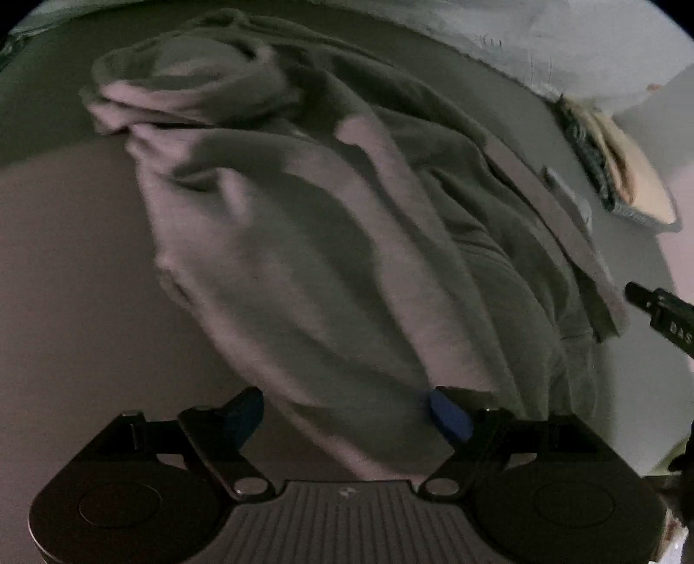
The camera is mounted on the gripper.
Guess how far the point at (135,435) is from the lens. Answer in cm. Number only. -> 7.7
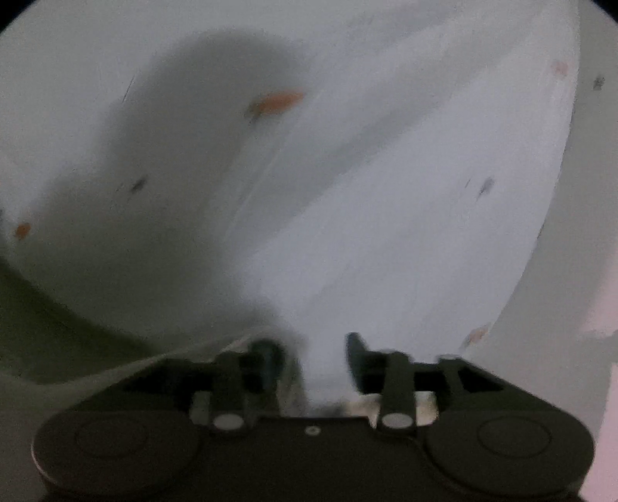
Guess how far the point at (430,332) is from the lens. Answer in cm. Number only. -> 43.6
